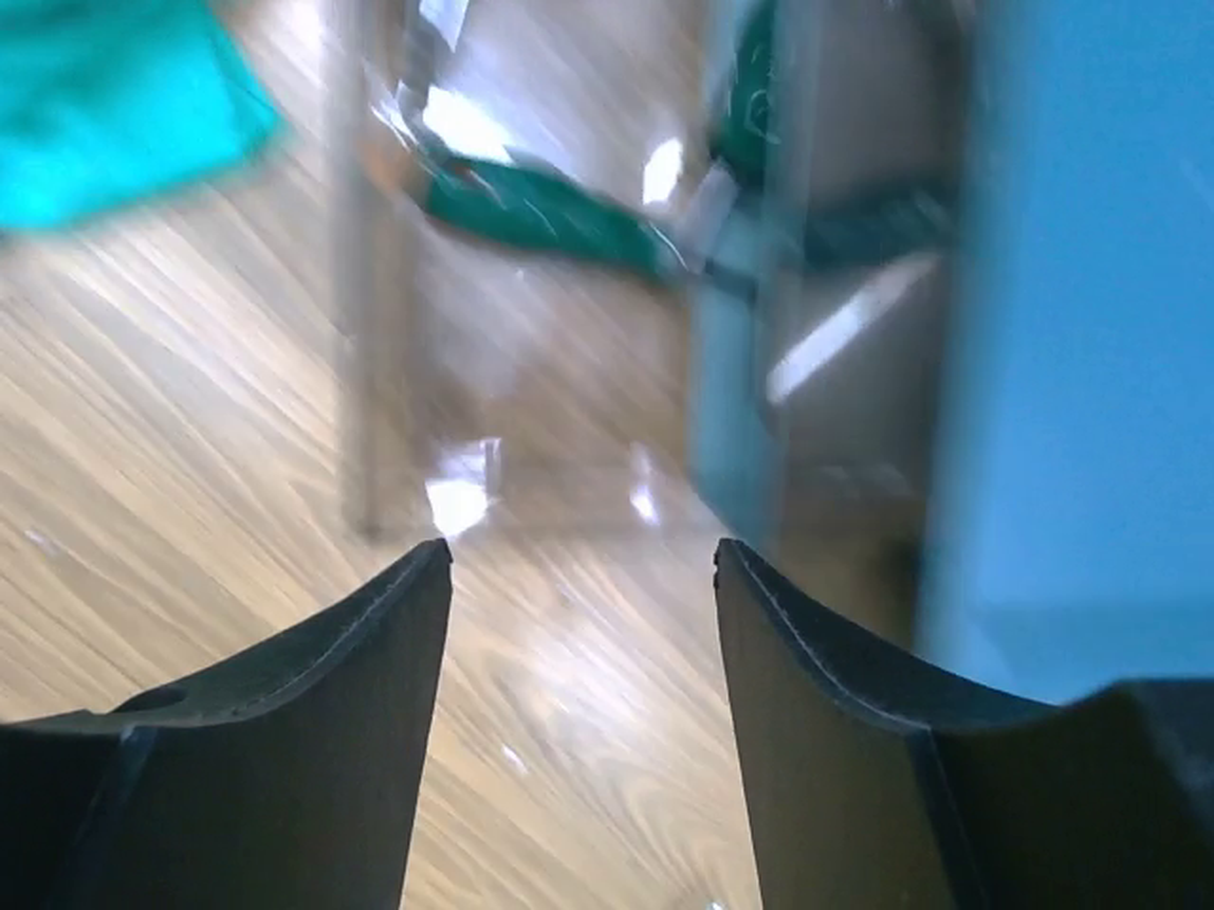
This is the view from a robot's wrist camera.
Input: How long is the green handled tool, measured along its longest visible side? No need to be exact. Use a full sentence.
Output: Along its longest axis, the green handled tool measures 80 mm.
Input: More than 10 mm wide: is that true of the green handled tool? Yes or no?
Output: Yes
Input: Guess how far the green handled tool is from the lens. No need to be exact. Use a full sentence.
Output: The camera is separated from the green handled tool by 223 mm.
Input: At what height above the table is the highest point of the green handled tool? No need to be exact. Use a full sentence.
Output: Measured up from the table, the highest point of the green handled tool is at 29 mm.
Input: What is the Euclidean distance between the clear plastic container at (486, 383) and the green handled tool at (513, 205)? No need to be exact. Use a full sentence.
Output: The distance separating the clear plastic container at (486, 383) and the green handled tool at (513, 205) is roughly 60 mm.
